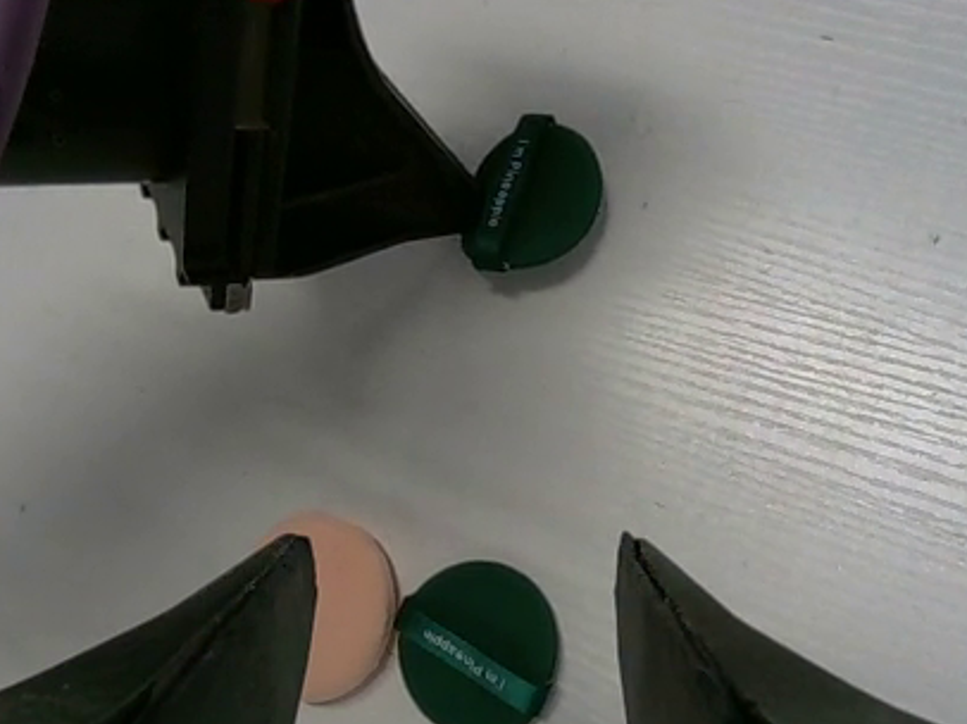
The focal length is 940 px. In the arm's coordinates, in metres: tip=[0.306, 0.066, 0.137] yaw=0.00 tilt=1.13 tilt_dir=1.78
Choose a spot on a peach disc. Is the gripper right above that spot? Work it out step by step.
Peach disc: at (339, 610)
Going straight down, the gripper lands at: (655, 598)
Gap right in the image ≈ -0.100 m
Gap up in the image ≈ -0.003 m
Image right, in the arm's axes = (cos(yaw), sin(yaw)) = (cos(0.00), sin(0.00)) = (1.000, 0.000)
Image up, in the arm's axes = (-sin(yaw), cos(yaw)) = (0.000, 1.000)
Move = gap right * image right + gap up * image up = -0.100 * (1.000, 0.000) + (-0.003) * (0.000, 1.000) = (-0.100, -0.003) m
Goal = tip + move = (0.306, 0.066) + (-0.100, -0.003) = (0.206, 0.063) m
Distance to move = sqrt((-0.100)^2 + (-0.003)^2) = 0.100 m
Lined up (within 0.02 m)? 0.100 >= 0.02, so no
